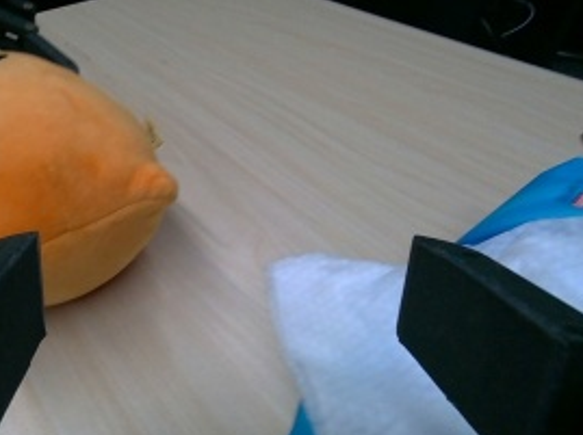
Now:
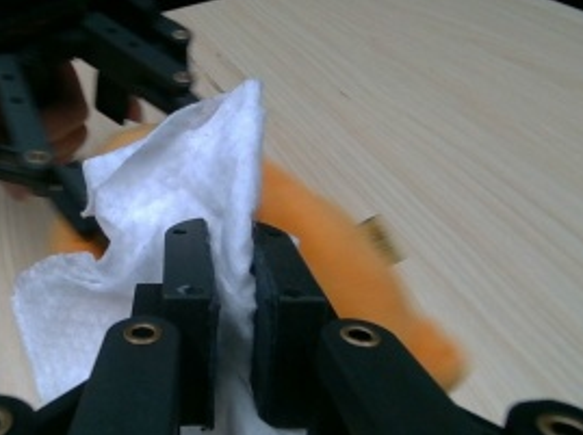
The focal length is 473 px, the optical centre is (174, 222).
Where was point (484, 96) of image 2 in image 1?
[263, 54]
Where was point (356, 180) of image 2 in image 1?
[172, 111]
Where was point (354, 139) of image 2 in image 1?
[171, 88]
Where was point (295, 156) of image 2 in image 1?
[127, 102]
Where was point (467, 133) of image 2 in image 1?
[250, 76]
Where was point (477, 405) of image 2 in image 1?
[246, 219]
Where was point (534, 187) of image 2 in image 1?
[291, 102]
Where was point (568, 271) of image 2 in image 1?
[307, 144]
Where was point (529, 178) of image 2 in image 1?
[289, 98]
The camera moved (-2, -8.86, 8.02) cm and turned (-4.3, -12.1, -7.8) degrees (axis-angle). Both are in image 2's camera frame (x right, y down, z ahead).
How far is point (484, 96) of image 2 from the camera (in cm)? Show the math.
Same point in image 1: (263, 54)
Lens distortion: small
With the camera's turn undone = (263, 54) rotated by (4.3, 12.1, 7.8) degrees = (404, 21)
Parallax in x = 404 - 484 = -80 px
Pixels from centre = 404 - 174 = 230 px
Depth = (focal length * move right - pixels from centre * move ahead) / parallax = (473 * (-2) - 230 * 8.02) / (-80) = (-946 - 1844.6) / (-80) = -2790.6 / (-80) = 34.9 cm
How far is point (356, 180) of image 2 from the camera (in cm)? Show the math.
Same point in image 1: (172, 111)
Lens distortion: small
With the camera's turn undone = (172, 111) rotated by (4.3, 12.1, 7.8) degrees = (293, 77)
Parallax in y = 77 - 180 = -103 px
Pixels from centre = 77 - 222 = -145 px
Depth = (focal length * move down - pixels from centre * move ahead) / parallax = (473 * (-8.86) - (-145) * 8.02) / (-103) = (-4190.78 - (-1162.9)) / (-103) = -3027.88 / (-103) = 29.4 cm
